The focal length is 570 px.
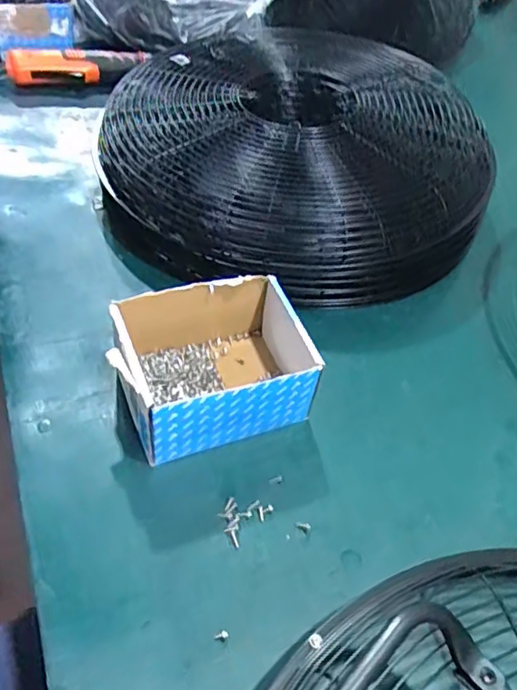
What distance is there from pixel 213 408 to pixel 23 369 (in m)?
0.177

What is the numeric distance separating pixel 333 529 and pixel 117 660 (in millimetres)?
158

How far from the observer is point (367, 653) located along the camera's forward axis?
341 mm

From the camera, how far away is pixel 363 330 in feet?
1.724

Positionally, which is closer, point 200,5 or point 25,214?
point 25,214

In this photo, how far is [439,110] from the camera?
599 millimetres

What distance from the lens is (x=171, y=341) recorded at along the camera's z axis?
0.475 meters

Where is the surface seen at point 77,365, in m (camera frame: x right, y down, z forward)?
(-0.148, 0.017, 0.473)

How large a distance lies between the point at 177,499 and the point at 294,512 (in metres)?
0.083

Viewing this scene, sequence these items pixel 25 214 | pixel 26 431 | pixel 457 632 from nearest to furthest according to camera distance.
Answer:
pixel 457 632 → pixel 26 431 → pixel 25 214

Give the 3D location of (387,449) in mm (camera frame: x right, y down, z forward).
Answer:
(103, 83, 453)

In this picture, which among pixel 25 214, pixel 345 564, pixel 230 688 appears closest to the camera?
pixel 230 688

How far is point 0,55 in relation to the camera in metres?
0.764

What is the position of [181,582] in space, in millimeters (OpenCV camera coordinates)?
(-49, 151, 369)

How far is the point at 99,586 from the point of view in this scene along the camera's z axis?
1.185ft

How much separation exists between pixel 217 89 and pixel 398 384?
357mm

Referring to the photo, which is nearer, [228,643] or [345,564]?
[228,643]

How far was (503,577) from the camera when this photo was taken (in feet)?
1.136

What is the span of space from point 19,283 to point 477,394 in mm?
421

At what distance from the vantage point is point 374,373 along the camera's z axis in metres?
0.497

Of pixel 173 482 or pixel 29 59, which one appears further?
pixel 29 59

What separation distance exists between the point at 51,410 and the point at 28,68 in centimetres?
53.1

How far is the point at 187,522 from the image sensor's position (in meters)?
0.394
